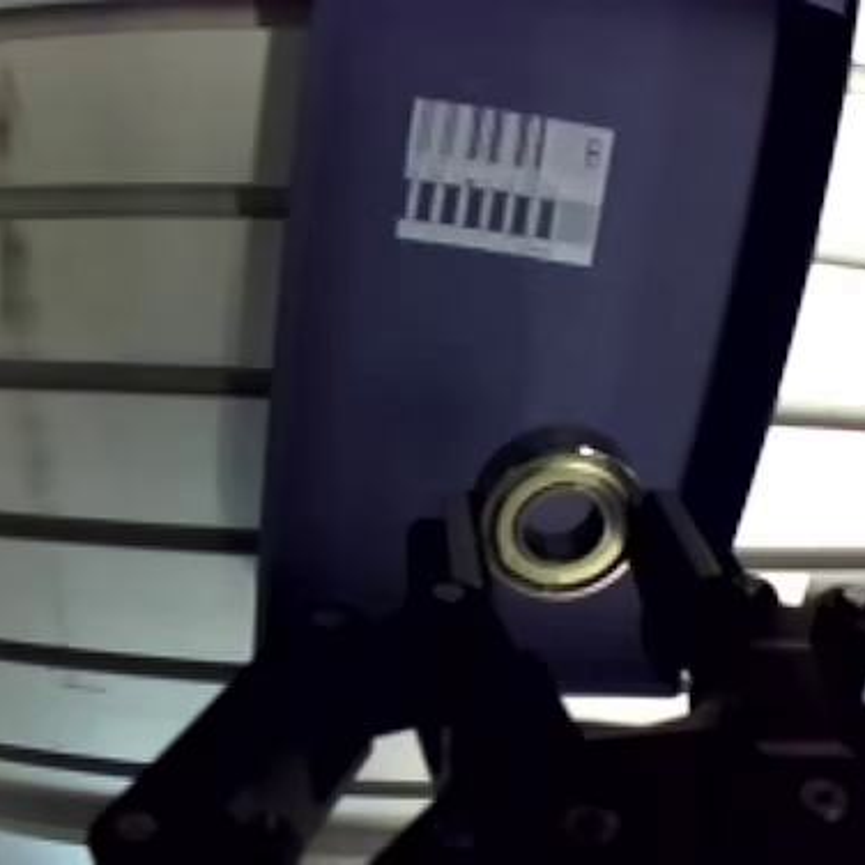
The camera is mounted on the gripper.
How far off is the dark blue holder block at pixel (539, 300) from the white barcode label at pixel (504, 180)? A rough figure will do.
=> 3 centimeters
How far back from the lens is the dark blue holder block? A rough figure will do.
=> 22 centimeters
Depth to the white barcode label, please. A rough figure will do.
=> 21 centimeters
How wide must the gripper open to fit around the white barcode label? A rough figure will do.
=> 5 centimeters
